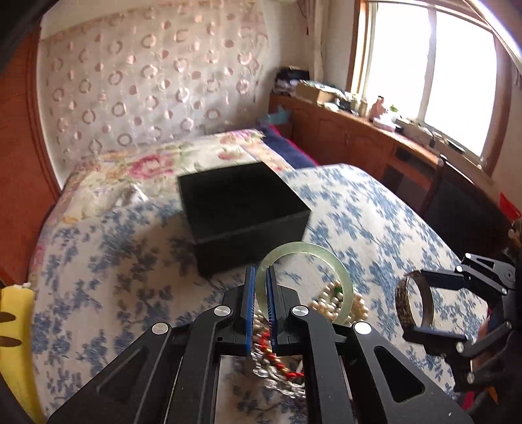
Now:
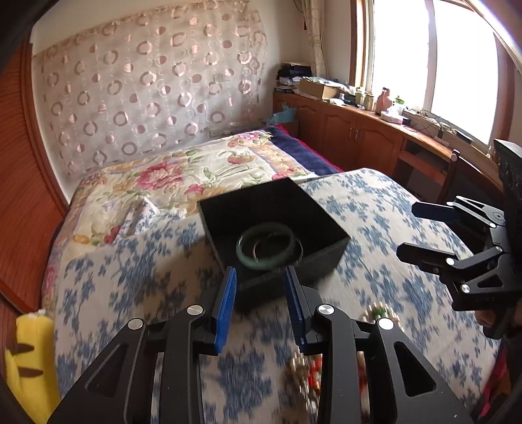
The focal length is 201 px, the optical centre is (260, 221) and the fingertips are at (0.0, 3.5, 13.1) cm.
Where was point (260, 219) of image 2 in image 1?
[233, 198]
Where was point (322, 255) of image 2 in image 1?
[280, 222]
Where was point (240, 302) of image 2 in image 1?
[203, 267]
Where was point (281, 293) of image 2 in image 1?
[243, 262]
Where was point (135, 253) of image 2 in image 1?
[117, 223]
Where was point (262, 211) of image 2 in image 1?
[235, 191]
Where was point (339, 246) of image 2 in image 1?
[298, 217]
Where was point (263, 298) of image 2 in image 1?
[224, 265]
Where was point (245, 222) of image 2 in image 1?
[219, 200]
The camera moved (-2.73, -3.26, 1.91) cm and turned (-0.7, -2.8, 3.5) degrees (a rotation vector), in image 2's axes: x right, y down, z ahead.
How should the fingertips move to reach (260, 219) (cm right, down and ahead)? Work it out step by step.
Match in image 1: (233, 198)
Lens distortion: small
Without the rotation = (233, 198) rotated by (0.7, 2.8, -3.5) degrees = (241, 197)
Shift in y = 197 - 219 = -22 px
Pixels from centre = 197 - 221 = -24 px
Depth = (focal length * move down - pixels from centre * move ahead) / shift = (201 * (-3.26) - (-24) * 1.91) / (-22) = (-655.26 - (-45.84)) / (-22) = -609.42 / (-22) = 27.7 cm
Right of the camera ≈ -0.1 cm
Down from the camera ≈ -0.4 cm
Offset = (right, down, depth) - fingertips = (-0.1, -0.4, 27.7) - (0.0, 3.5, 13.1) = (-0.1, -3.9, 14.6) cm
Would closing now pinch that exact spot? no
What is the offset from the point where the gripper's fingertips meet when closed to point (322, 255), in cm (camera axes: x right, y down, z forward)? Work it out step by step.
Match in image 1: (280, 222)
Lens distortion: small
Without the rotation = (280, 222) rotated by (0.7, 2.8, -3.5) degrees = (290, 218)
Shift in y = 218 - 255 = -37 px
Pixels from centre = 218 - 221 = -3 px
Depth = (focal length * move down - pixels from centre * move ahead) / shift = (201 * (-3.26) - (-3) * 1.91) / (-37) = (-655.26 - (-5.73)) / (-37) = -649.53 / (-37) = 17.6 cm
Right of the camera ≈ 5.6 cm
Down from the camera ≈ 3.1 cm
Offset = (right, down, depth) - fingertips = (5.6, 3.1, 17.6) - (0.0, 3.5, 13.1) = (5.6, -0.4, 4.5) cm
Would closing now pinch that exact spot? no
